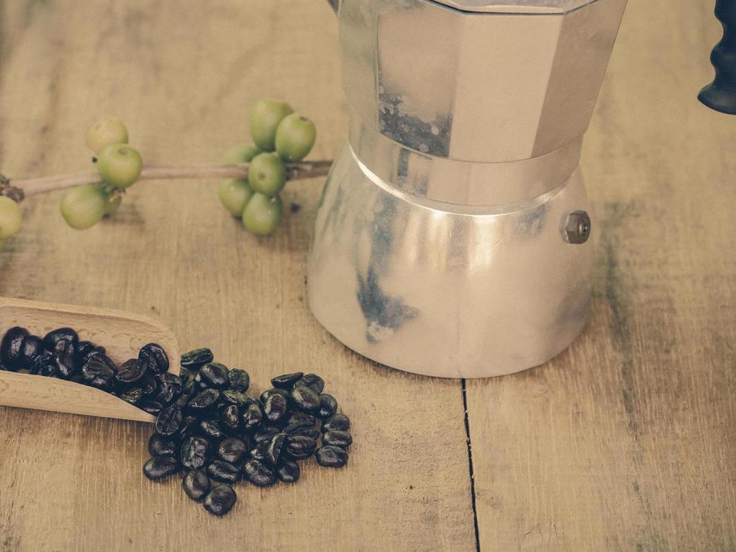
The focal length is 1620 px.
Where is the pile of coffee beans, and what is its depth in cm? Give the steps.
Location: (200, 412)
Edges: (1, 347), (345, 462)
Apparent size = √((345 - 1)² + (462 - 347)²) = 363 px
Real size ≈ 12.2 cm
Depth = focal length × real size / apparent size = 1620 × 12.2 / 363 = 54.4 cm
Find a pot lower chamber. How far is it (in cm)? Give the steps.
Location: (449, 274)
Edges: (309, 259), (589, 292)
Apparent size = √((589 - 309)² + (292 - 259)²) = 282 px
Real size ≈ 9.5 cm
Depth = focal length × real size / apparent size = 1620 × 9.5 / 282 = 54.6 cm
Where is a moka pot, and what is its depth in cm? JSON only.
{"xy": [487, 96], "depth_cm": 49.6}
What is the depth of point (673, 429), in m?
0.55
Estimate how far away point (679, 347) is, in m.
0.57
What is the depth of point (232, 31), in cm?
69.3
